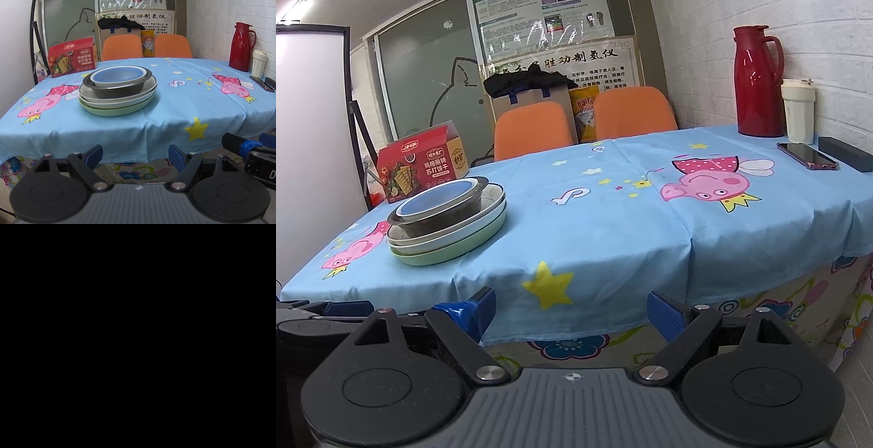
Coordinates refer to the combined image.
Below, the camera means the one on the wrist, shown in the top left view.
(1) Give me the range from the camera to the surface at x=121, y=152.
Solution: approximately 24.4 cm
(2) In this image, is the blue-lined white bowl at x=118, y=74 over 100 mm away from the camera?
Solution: yes
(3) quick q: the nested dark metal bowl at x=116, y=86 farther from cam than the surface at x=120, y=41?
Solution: no
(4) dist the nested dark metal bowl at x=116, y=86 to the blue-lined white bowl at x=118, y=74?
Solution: approximately 9.1 cm
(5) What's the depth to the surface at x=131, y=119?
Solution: approximately 23.9 cm
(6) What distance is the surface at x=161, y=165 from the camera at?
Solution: approximately 31.6 cm
